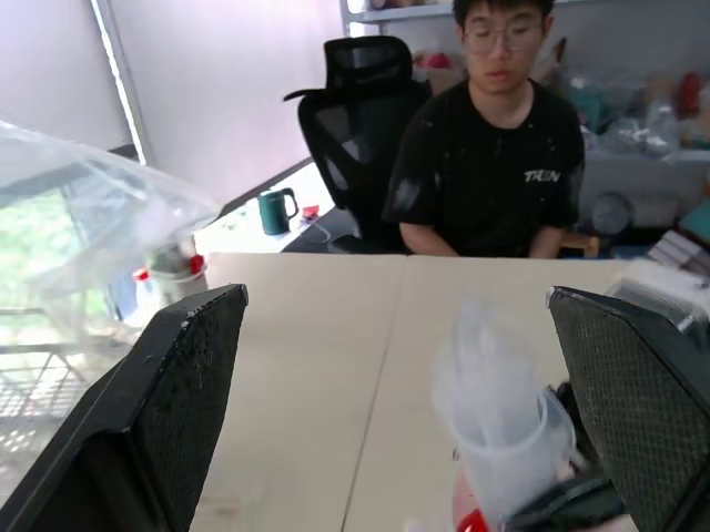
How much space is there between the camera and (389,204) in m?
1.007

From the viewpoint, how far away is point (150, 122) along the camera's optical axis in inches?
38.95

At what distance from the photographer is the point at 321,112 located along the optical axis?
1.174 m

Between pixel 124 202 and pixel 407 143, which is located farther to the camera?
pixel 407 143

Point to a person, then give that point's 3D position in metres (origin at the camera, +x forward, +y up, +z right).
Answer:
[499,144], at (0.913, 0.261, 0.300)

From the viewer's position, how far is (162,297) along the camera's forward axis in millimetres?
541

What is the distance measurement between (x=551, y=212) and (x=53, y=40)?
106.3cm

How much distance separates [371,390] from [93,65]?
872 mm

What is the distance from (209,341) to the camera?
3.09 inches

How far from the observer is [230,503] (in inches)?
14.01

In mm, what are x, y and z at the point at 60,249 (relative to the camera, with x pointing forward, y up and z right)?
(274, 12, -187)

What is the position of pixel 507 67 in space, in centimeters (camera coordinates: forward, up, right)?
(81.7, 38.1, 28.4)

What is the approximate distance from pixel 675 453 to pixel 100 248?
29.8 centimetres

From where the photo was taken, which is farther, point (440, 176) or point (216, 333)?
point (440, 176)

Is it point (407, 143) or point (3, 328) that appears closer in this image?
point (3, 328)

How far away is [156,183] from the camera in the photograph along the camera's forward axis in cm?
28.9

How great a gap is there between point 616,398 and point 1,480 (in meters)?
0.336

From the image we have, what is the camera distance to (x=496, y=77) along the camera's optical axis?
0.835 m
